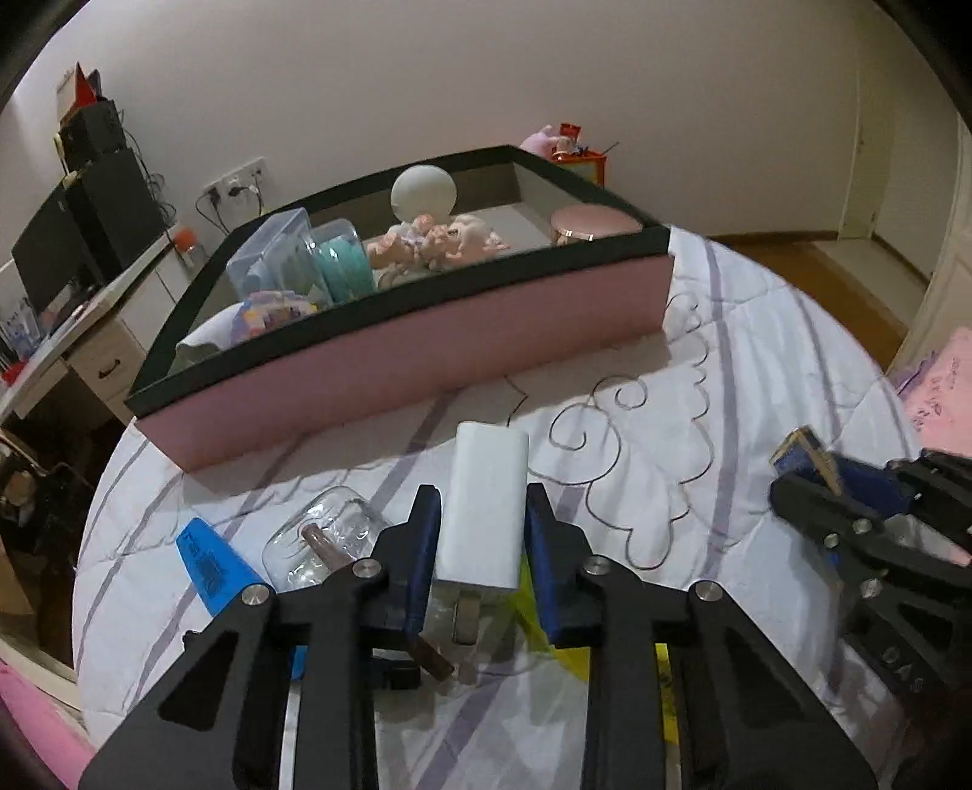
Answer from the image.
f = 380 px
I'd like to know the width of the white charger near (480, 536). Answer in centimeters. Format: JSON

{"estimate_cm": 2}

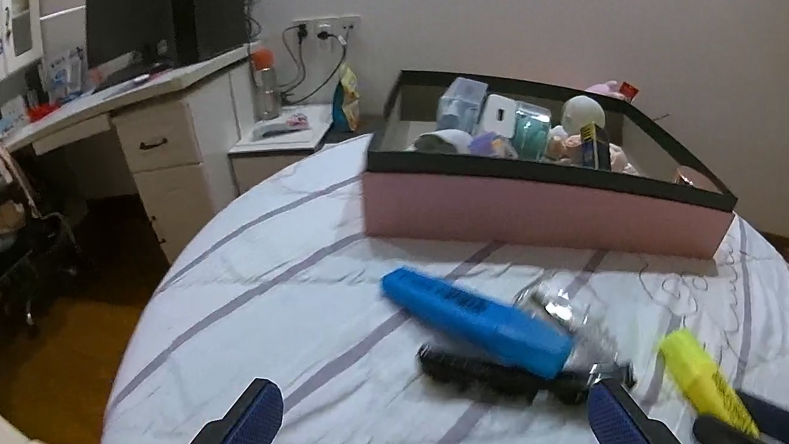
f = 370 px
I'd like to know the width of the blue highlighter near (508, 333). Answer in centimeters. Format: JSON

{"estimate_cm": 2}

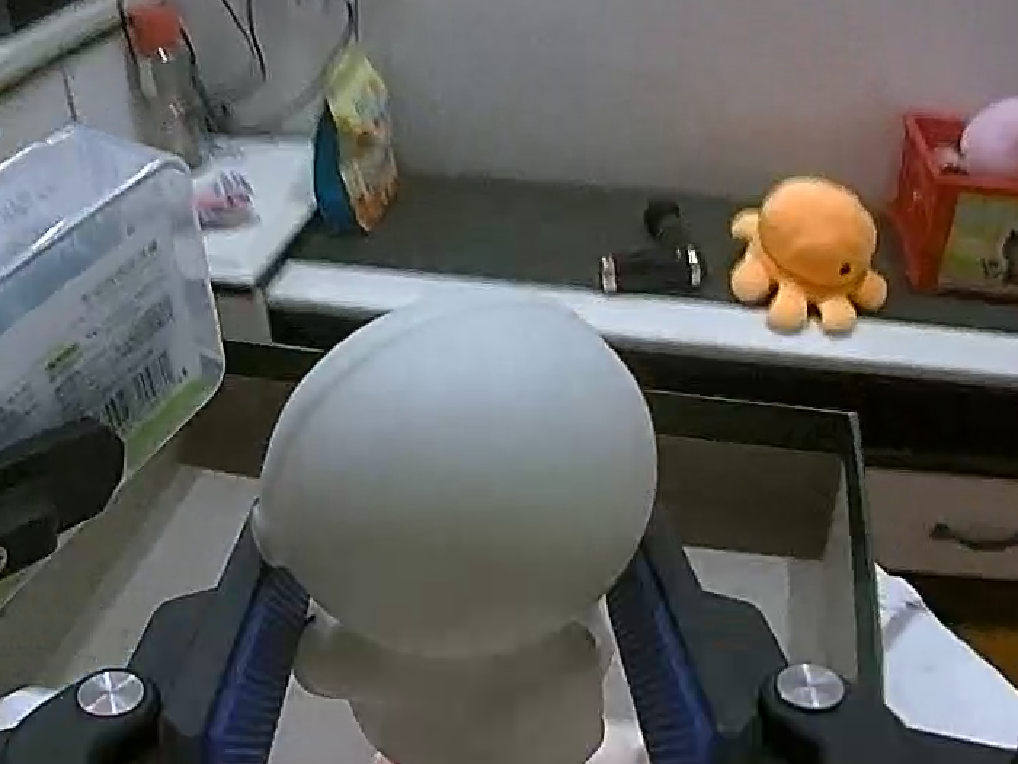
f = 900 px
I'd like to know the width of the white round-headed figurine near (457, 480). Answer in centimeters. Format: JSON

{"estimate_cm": 4}

